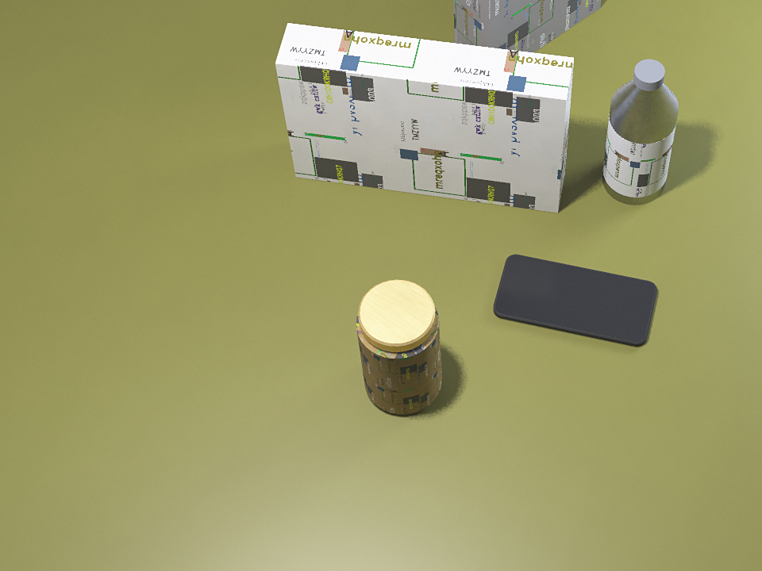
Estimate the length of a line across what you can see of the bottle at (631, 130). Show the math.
Actual size: about 6.7 cm
Endpoints: (608, 126), (673, 137)
Size in pixels = sqrt((673 - 608)^2 + (137 - 126)^2) = 66 px
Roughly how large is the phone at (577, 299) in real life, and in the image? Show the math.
Actual size: about 15.9 cm
Endpoints: (499, 283), (651, 315)
Size in pixels = sqrt((651 - 499)^2 + (315 - 283)^2) = 155 px
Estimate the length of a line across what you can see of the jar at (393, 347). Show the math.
Actual size: about 7.6 cm
Endpoints: (360, 349), (440, 345)
Size in pixels = sqrt((440 - 360)^2 + (349 - 345)^2) = 80 px
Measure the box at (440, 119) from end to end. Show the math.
Actual size: about 29.6 cm
Endpoints: (282, 100), (568, 135)
Size in pixels = sqrt((568 - 282)^2 + (135 - 100)^2) = 288 px
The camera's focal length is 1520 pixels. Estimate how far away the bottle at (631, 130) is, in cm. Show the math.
Distance = focal length * actual size / size in pixels = 1520 * 6.7 / 66 = 154.3 cm
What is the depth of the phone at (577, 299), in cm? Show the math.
Distance = focal length * actual size / size in pixels = 1520 * 15.9 / 155 = 155.9 cm
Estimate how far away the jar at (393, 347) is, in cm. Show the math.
Distance = focal length * actual size / size in pixels = 1520 * 7.6 / 80 = 144.4 cm
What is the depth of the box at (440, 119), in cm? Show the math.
Distance = focal length * actual size / size in pixels = 1520 * 29.6 / 288 = 156.2 cm
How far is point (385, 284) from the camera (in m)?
1.444
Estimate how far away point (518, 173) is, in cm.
159.7
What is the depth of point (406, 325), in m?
1.419
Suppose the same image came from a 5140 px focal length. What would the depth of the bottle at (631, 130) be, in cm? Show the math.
Distance = focal length * actual size / size in pixels = 5140 * 6.7 / 66 = 521.8 cm
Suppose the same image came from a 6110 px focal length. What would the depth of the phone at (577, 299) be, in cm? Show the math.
Distance = focal length * actual size / size in pixels = 6110 * 15.9 / 155 = 626.8 cm
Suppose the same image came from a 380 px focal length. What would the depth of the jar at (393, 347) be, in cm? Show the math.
Distance = focal length * actual size / size in pixels = 380 * 7.6 / 80 = 36.1 cm
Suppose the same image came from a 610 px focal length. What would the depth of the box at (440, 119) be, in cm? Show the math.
Distance = focal length * actual size / size in pixels = 610 * 29.6 / 288 = 62.7 cm
